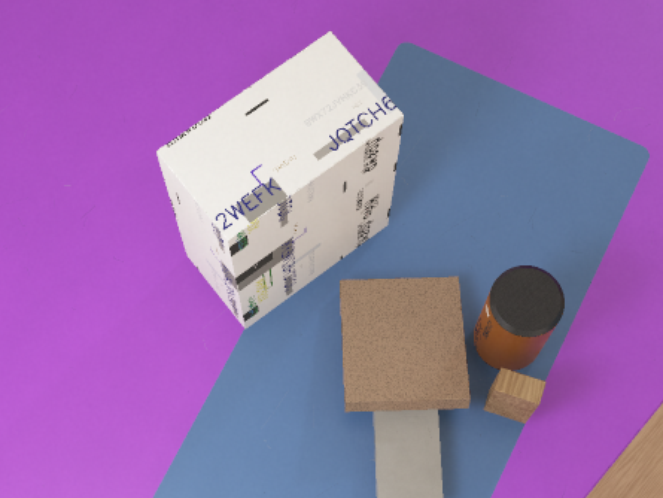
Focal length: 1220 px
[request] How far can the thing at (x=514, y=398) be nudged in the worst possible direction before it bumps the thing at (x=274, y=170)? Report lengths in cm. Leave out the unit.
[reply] 19.0
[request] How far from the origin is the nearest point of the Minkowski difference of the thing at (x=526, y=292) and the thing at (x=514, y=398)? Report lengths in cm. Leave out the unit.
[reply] 2.0
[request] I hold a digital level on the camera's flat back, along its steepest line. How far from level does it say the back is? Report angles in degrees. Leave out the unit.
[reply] 21
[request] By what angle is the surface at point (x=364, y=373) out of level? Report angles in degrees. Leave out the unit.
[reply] 13
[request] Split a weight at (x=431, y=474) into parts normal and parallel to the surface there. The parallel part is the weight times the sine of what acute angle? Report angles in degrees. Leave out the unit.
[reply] 0
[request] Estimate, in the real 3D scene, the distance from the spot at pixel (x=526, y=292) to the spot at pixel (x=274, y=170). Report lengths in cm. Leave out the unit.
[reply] 25.3
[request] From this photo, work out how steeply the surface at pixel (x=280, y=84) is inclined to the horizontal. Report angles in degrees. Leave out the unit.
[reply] 0
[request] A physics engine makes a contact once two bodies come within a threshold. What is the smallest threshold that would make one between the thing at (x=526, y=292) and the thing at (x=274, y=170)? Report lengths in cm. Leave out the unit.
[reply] 13.1
